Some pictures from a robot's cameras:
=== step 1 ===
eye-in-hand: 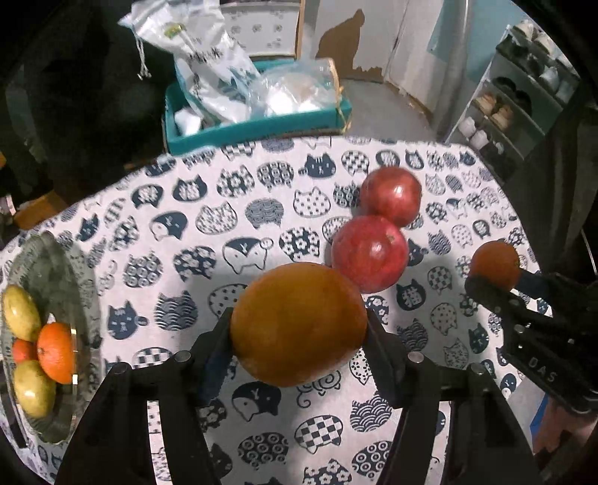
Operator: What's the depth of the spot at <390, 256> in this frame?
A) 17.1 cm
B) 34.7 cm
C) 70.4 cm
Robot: A)
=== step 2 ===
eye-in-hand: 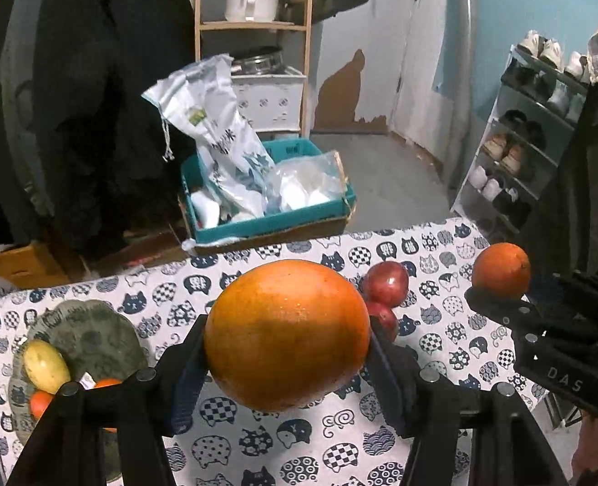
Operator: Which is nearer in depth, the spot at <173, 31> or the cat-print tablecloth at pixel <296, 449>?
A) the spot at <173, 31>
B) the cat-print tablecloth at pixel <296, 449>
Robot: B)
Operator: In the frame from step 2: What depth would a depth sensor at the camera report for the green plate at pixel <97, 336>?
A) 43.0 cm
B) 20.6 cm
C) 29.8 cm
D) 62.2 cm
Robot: C)
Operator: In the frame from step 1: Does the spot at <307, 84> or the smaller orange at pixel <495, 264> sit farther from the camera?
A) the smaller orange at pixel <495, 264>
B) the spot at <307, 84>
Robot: B)
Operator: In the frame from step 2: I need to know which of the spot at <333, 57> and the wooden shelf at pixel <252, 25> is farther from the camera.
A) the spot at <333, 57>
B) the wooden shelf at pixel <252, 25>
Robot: A)
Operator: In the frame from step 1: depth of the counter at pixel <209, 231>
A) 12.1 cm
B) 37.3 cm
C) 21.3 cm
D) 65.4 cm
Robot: C)
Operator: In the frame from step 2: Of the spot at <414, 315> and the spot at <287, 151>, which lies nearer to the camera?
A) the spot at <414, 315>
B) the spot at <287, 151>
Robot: A)
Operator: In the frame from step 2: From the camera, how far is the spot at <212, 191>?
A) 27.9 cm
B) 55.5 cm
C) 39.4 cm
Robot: B)
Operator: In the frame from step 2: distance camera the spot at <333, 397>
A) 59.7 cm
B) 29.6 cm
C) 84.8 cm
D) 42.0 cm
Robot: B)
